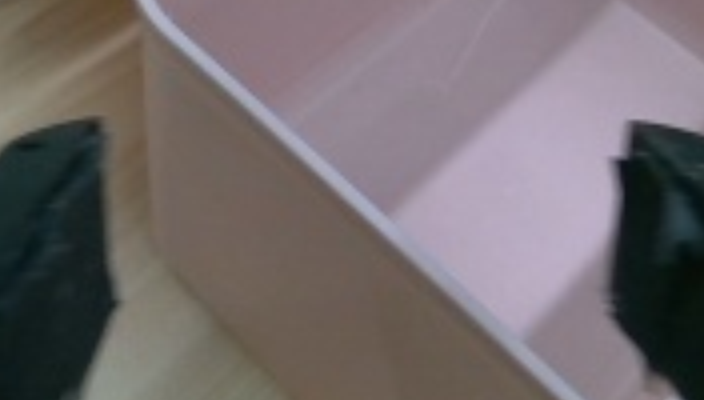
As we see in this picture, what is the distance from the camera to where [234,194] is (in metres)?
0.181

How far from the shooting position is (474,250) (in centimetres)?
28.8

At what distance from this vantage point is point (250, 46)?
0.247 m

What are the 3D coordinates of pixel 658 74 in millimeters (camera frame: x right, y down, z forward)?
(116, -48, 335)

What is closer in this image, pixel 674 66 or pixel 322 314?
pixel 322 314

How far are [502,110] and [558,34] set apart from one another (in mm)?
46

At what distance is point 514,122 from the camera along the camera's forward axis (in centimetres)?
31.3

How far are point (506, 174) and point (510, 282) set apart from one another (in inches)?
1.54

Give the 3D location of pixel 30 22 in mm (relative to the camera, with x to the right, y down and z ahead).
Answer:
(-112, -62, 292)

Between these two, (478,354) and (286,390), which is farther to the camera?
(286,390)

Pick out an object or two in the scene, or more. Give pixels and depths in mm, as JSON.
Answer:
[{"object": "bare box floor", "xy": [566, 130], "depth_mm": 316}]

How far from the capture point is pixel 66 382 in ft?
0.280

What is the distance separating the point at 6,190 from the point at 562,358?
0.735 feet

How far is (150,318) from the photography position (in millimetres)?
257

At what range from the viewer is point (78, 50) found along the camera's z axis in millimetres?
291

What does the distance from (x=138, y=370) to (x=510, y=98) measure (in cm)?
16.1

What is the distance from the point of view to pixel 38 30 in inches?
11.49

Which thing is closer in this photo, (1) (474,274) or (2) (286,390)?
(2) (286,390)
